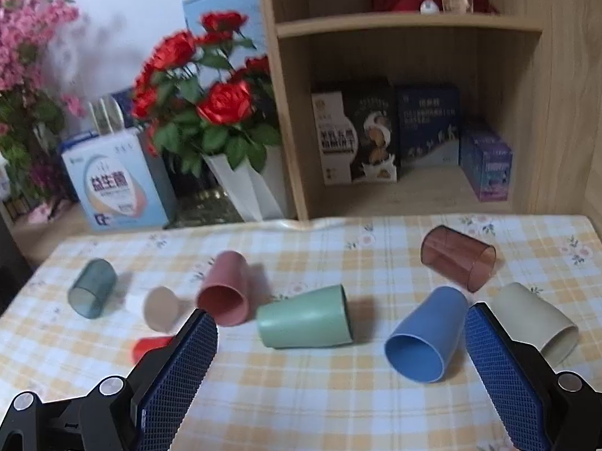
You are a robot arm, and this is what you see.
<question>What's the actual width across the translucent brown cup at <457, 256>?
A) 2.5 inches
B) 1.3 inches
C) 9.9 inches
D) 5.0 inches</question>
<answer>A)</answer>
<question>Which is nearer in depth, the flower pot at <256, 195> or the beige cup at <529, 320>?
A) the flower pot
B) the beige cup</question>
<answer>B)</answer>
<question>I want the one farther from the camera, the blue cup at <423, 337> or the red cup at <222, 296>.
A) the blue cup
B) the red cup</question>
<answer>B)</answer>
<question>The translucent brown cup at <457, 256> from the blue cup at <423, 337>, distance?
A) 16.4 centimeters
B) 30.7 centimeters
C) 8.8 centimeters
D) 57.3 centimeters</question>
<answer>A)</answer>
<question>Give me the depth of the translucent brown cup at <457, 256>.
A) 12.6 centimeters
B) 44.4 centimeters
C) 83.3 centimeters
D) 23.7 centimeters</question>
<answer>B)</answer>
